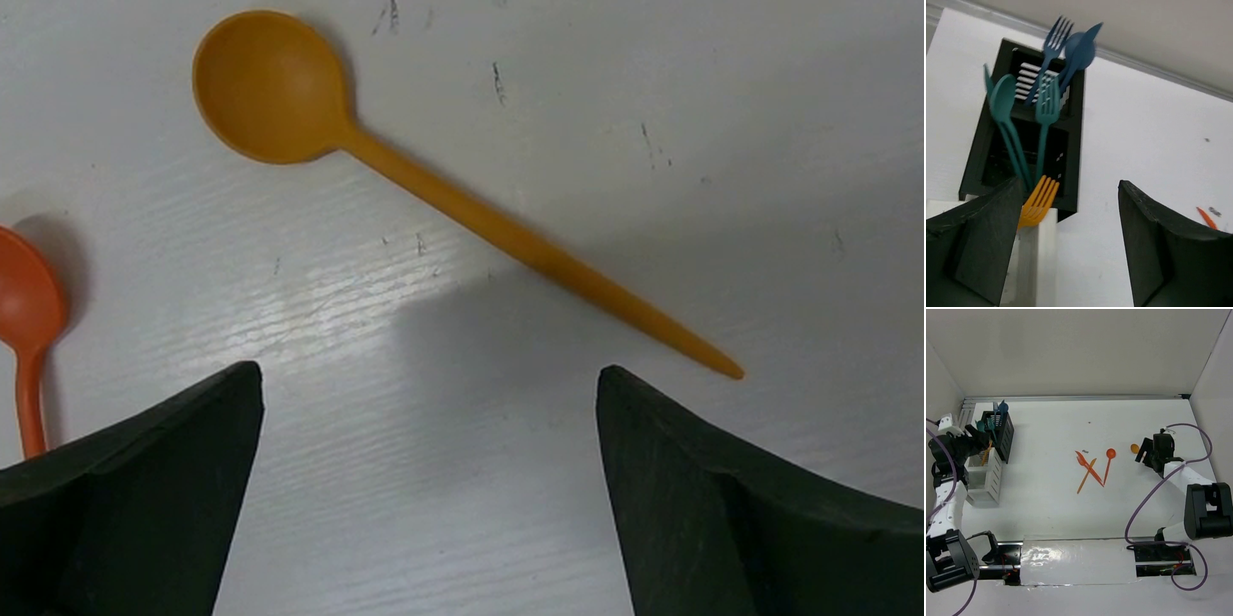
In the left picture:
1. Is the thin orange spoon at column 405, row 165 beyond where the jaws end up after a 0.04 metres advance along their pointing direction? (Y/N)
Y.
